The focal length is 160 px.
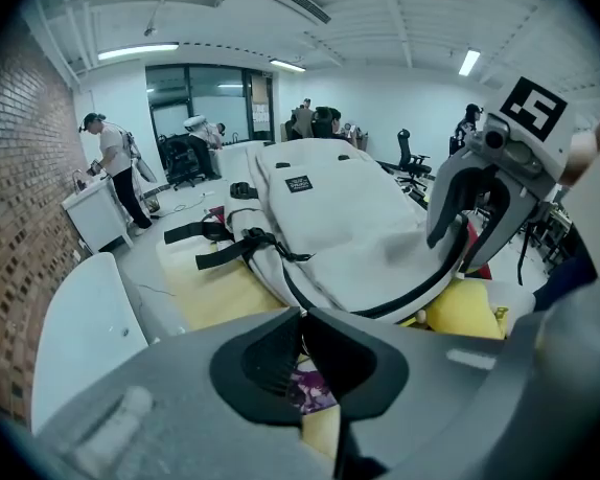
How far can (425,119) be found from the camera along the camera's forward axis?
245.8cm

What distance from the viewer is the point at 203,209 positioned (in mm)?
1966

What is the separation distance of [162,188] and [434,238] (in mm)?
3975

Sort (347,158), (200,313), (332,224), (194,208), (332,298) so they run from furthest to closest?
1. (194,208)
2. (347,158)
3. (332,224)
4. (200,313)
5. (332,298)

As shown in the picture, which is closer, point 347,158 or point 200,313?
point 200,313

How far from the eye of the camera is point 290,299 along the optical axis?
0.163m

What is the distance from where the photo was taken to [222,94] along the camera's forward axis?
8.913 ft

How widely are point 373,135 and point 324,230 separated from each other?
4.667 meters

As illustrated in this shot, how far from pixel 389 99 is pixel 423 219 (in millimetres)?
4571

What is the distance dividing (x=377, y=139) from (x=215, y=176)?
411.0 centimetres

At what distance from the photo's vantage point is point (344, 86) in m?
3.068

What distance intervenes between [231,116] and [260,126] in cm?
98.7

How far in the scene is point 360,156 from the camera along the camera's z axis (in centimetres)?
35.6

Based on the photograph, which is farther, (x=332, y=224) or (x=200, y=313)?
(x=332, y=224)

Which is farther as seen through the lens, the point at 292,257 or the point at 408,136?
the point at 408,136

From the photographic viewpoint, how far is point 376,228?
0.241 metres

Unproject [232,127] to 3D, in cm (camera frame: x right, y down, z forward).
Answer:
(-176.1, -291.0, 334.1)

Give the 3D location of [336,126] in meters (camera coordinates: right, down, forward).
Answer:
(0.379, -1.187, 1.396)

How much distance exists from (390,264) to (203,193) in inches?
113.93

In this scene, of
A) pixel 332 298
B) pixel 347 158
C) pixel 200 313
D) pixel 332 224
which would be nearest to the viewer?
pixel 332 298

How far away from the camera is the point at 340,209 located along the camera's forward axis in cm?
25.3

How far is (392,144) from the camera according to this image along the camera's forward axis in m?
3.310

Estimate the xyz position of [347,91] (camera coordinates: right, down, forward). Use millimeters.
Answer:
(1284, -3953, 3116)
